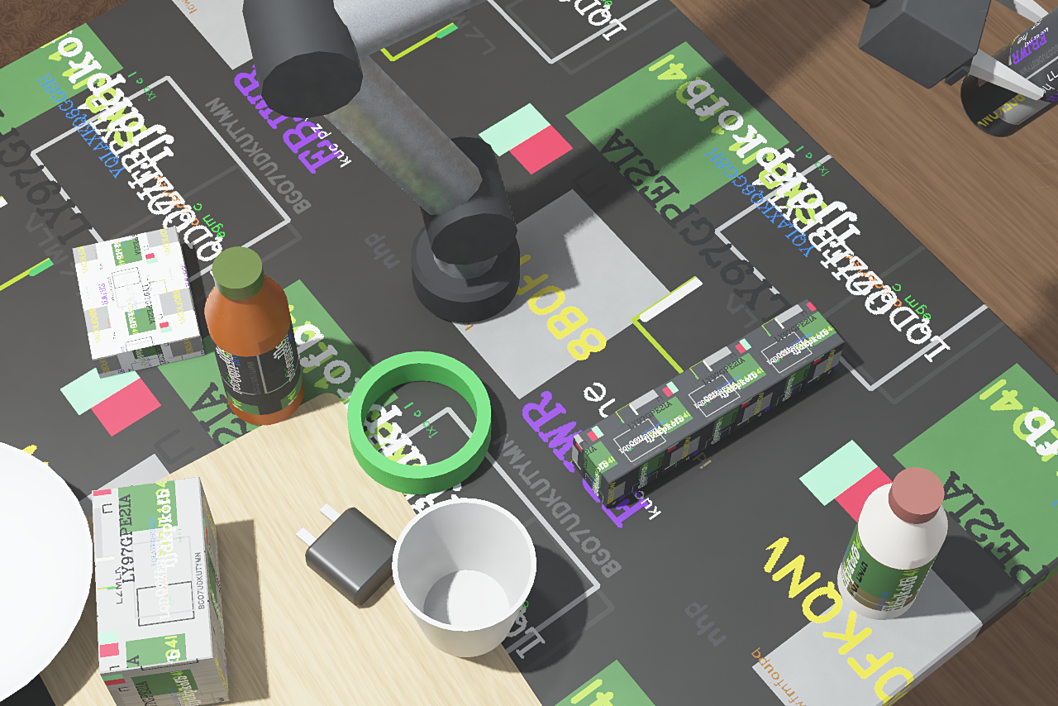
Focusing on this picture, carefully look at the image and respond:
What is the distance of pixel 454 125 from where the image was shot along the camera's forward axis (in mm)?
1363

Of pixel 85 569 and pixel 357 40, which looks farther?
pixel 85 569

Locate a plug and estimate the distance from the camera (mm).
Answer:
(350,554), 1165 mm

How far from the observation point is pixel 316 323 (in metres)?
1.277

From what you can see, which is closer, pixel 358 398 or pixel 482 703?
pixel 482 703

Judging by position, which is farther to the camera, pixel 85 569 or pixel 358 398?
pixel 358 398

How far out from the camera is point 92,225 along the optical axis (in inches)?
51.77

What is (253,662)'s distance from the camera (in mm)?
1153

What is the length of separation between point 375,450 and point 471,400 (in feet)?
0.252

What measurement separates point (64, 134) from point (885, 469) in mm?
633

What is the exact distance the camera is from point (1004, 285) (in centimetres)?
233.7

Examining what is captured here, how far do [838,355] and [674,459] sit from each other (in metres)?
0.135

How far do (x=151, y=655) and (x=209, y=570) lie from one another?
68 millimetres

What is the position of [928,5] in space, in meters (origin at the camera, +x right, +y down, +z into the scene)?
(0.253, -0.220, 1.179)

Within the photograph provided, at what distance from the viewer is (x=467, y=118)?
4.481ft

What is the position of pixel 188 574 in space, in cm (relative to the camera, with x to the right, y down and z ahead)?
(-20.1, 13.1, 110.0)

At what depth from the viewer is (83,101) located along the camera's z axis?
1370 millimetres

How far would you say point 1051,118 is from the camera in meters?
2.469
